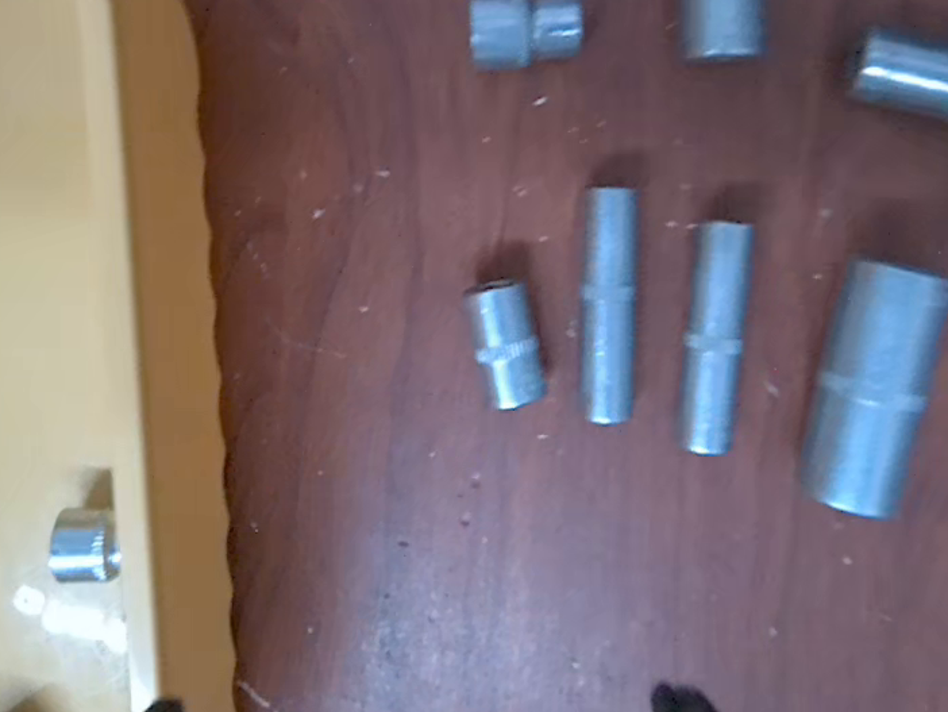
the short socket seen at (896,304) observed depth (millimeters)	171
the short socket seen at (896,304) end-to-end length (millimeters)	46
